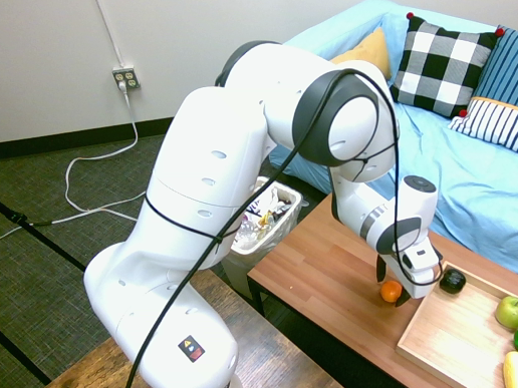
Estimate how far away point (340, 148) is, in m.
0.422
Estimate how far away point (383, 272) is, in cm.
101.6
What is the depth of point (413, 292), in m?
0.872
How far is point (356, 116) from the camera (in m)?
0.410
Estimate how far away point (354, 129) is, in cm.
41.4
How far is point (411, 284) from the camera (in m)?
0.875
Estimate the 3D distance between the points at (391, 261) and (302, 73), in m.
0.616
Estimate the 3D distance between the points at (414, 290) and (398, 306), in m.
0.121
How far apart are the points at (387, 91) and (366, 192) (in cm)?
31.2
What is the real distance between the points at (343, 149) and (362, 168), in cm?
16.9
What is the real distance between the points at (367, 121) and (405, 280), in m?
0.561
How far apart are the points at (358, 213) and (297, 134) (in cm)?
39.2
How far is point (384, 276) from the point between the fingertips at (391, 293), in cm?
4.6
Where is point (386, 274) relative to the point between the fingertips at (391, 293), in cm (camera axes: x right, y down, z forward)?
-0.7, -4.6, 1.5
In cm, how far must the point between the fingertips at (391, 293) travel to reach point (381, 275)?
5.0
